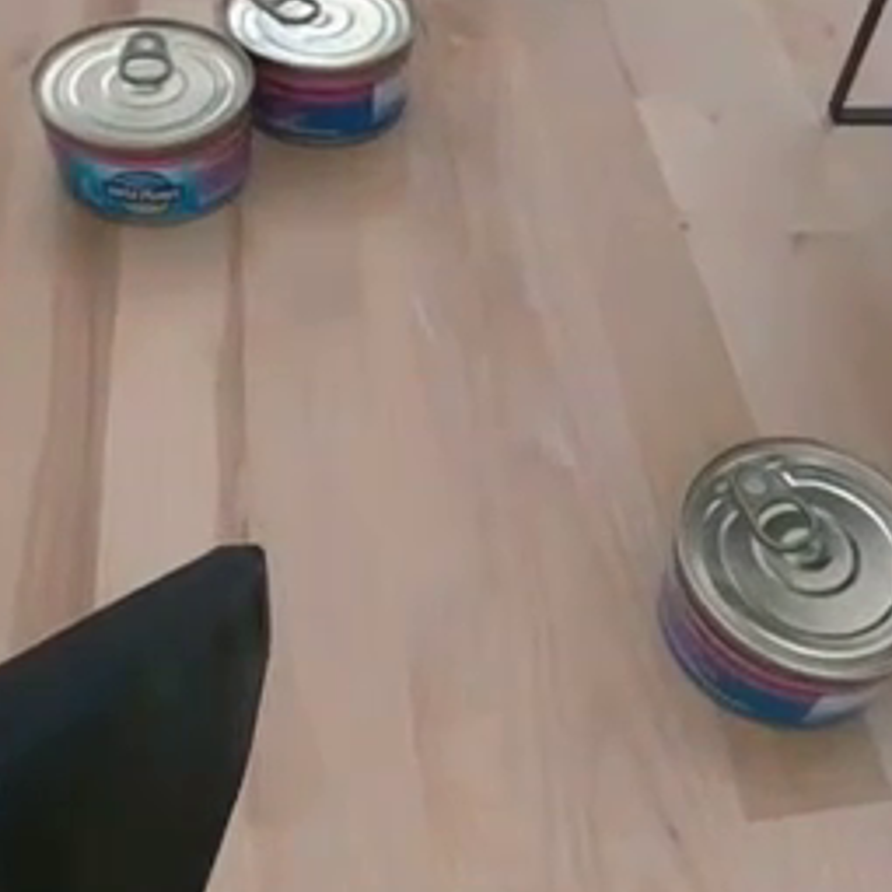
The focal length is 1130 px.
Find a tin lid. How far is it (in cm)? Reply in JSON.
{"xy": [141, 82], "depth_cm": 45.1}
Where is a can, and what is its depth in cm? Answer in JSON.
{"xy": [802, 592], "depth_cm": 33.6}
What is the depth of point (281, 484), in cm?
38.7
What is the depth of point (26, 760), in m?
0.063
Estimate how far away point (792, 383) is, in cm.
44.8
